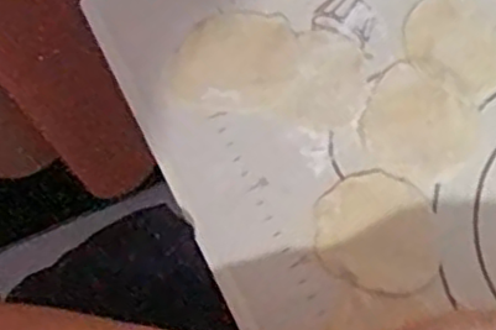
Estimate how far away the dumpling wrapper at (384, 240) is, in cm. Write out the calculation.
Edge pixels: (377, 170), (378, 293)
Real size ≈ 6.4 cm
Size in the image = sqrt((378 - 377)^2 + (293 - 170)^2) = 123 px
Focal length ≈ 790 px
Distance from the camera = focal length * real size / size in the image = 790 * 6.4 / 123 = 41.1 cm
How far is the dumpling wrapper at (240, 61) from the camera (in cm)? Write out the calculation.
Edge pixels: (169, 68), (296, 68)
Real size ≈ 7.1 cm
Size in the image = 296 - 169 = 127 px
Distance from the camera = focal length * real size / size in the image = 790 * 7.1 / 127 = 44.2 cm
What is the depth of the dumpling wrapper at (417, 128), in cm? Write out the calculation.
Edge pixels: (367, 100), (470, 152)
Real size ≈ 6.2 cm
Size in the image = sqrt((470 - 367)^2 + (152 - 100)^2) = 115 px
Distance from the camera = focal length * real size / size in the image = 790 * 6.2 / 115 = 42.6 cm
